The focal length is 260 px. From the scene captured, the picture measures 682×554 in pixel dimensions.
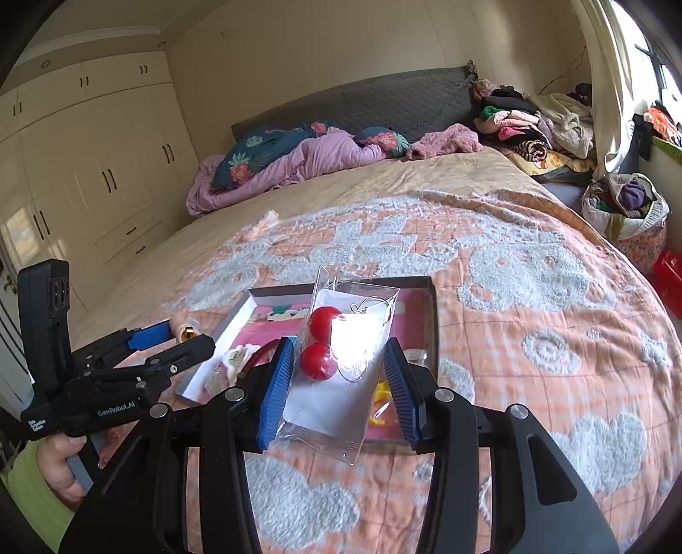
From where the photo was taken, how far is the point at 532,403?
0.585 feet

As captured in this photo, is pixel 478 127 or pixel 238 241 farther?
pixel 478 127

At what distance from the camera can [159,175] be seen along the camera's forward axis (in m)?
2.016

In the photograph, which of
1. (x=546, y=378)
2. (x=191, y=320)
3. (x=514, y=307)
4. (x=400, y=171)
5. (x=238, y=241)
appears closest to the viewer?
(x=546, y=378)

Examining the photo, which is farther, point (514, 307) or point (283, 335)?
point (283, 335)

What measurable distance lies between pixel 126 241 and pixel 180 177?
95.1 cm

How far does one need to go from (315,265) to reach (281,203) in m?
0.738

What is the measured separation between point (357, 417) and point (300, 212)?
0.881 m

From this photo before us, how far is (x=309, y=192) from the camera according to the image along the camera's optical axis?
1162 mm

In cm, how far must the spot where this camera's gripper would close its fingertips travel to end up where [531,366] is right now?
22.6

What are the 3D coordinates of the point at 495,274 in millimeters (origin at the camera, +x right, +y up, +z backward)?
(244, 8, -354)

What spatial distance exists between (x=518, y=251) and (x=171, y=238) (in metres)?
1.669

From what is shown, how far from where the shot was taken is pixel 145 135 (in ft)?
5.802

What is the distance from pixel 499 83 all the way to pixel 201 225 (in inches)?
92.45

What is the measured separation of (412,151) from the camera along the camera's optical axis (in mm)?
1231

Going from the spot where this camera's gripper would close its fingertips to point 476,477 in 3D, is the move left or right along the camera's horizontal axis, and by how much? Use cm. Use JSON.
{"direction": "right", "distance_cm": 3.1}

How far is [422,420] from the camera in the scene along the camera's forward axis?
67 mm

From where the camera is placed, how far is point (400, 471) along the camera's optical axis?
0.592 ft

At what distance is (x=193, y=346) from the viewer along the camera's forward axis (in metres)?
0.157

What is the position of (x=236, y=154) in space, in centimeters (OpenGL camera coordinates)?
(-63.1, 77.2, -139.6)

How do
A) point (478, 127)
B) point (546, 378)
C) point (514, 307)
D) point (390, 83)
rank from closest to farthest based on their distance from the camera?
point (546, 378), point (514, 307), point (478, 127), point (390, 83)

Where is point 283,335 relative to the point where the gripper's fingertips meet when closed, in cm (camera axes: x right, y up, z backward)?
(-8.2, -4.4, -24.4)

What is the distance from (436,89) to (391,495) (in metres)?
2.136

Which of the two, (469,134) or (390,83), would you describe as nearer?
(469,134)

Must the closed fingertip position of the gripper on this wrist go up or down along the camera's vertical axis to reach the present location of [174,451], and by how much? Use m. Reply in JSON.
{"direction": "down", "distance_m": 0.016}

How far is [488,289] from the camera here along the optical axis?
0.332 metres

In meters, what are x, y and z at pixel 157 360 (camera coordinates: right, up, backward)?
(-0.116, -0.051, -0.132)
